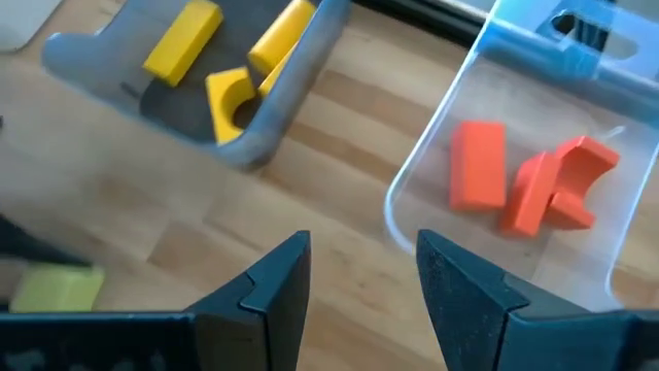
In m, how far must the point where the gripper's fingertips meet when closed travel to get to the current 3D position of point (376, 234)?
0.148

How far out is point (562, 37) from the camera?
236 mm

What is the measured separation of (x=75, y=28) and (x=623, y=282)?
49.8 centimetres

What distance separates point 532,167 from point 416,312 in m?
0.134

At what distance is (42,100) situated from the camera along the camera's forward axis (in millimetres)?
278

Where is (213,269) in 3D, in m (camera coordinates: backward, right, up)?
(-0.248, -0.091, -0.062)

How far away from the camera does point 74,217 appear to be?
256 mm

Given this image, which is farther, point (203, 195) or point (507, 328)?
point (203, 195)

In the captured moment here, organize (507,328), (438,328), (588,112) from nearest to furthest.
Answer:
(507,328) → (438,328) → (588,112)

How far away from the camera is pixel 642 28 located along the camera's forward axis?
0.680 ft

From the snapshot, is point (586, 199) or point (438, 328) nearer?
point (438, 328)

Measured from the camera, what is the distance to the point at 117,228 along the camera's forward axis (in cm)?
25.4

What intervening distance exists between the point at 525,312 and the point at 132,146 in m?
0.295

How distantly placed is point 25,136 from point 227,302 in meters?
0.321

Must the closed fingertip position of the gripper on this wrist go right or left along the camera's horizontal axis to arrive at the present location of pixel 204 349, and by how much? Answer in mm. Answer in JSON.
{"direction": "left", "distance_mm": 25}

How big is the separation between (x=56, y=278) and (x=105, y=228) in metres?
0.052

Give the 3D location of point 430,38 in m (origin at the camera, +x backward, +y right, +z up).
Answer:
(-0.293, 0.084, 0.131)

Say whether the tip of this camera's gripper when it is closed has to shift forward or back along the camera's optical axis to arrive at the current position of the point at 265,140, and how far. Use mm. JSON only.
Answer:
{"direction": "forward", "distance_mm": 117}

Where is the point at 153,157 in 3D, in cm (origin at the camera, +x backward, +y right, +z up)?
(-26.7, -14.7, 2.4)

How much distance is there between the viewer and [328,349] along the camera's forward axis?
9.26 inches

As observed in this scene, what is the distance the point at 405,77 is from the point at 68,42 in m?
0.240

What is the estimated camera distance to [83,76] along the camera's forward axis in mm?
217

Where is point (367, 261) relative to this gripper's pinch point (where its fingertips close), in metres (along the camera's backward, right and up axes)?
(-0.141, 0.013, -0.037)

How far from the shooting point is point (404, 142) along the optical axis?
271mm

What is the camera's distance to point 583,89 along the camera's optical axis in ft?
0.881

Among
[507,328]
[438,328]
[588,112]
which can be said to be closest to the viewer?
[507,328]

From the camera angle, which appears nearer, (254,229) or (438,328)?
(438,328)
